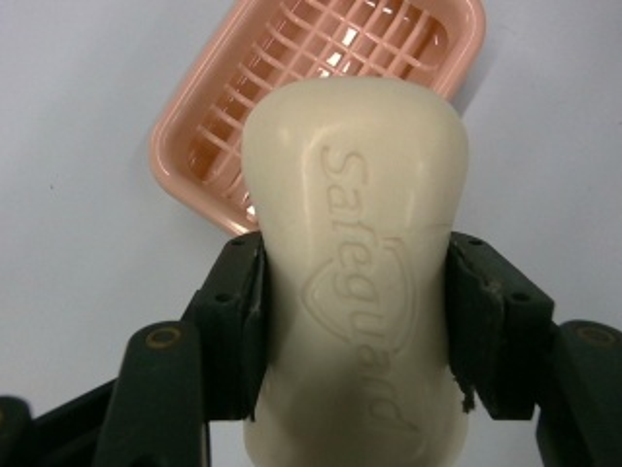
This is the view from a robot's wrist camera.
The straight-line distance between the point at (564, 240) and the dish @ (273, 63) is 5.6 in.
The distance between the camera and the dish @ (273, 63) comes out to 7.0 in.
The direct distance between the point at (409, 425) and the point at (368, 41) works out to 6.0 in.
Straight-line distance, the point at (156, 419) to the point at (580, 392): 2.2 in.
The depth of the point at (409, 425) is 3.0 in.
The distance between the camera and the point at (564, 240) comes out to 6.9 in.
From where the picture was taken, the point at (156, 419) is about 2.0 in away.
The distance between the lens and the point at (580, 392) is 2.2 in.
